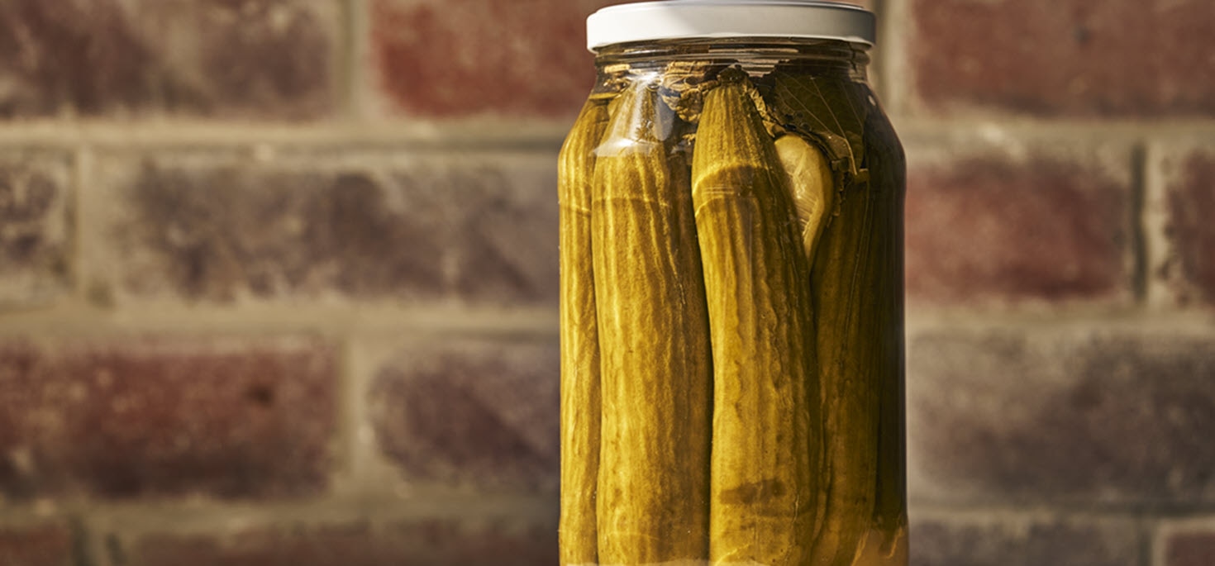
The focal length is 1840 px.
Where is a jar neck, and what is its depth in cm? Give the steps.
Position in the image: (741, 54)
Opposite edges: (597, 52), (868, 57)
Span in pixels = sqrt((868 - 597)^2 + (57 - 52)^2) = 271 px
True span: about 7.9 cm
Distance = focal length * true span / span in pixels = 1840 * 7.9 / 271 = 53.6 cm
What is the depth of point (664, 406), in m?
0.532
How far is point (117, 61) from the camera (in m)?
0.675
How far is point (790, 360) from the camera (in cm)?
52.8
